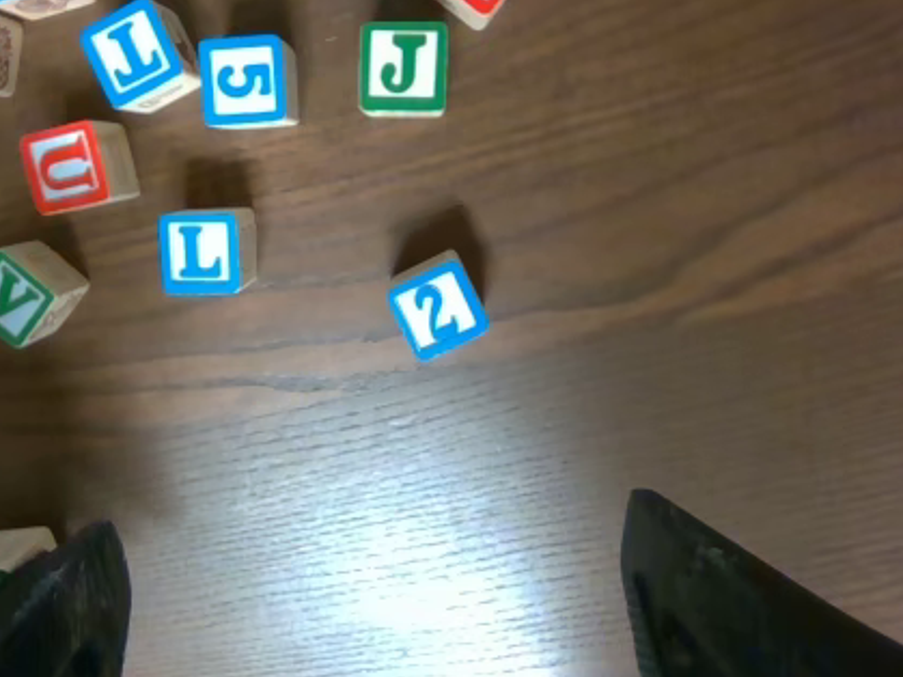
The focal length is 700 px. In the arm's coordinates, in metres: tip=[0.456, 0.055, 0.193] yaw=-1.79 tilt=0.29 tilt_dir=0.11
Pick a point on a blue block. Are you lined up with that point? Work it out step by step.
Blue block: pixel (434, 300)
Where the gripper would land: (399, 332)
Offset right in the image ≈ 0.012 m
Offset up in the image ≈ 0.012 m
Image right, in the arm's axes = (cos(yaw), sin(yaw)) = (cos(-1.79), sin(-1.79)) = (-0.217, -0.976)
Image up, in the arm's axes = (-sin(yaw), cos(yaw)) = (0.976, -0.217)
Move = offset right × image right + offset up × image up = 0.012 × (-0.217, -0.976) + 0.012 × (0.976, -0.217) = (0.009, -0.014) m
Target = tip + move = (0.456, 0.055) + (0.009, -0.014) = (0.465, 0.041) m
Length of the move = √(0.009² + (-0.014)²) = 0.017 m
Lined up (within 0.02 m)? 0.017 < 0.02, so yes
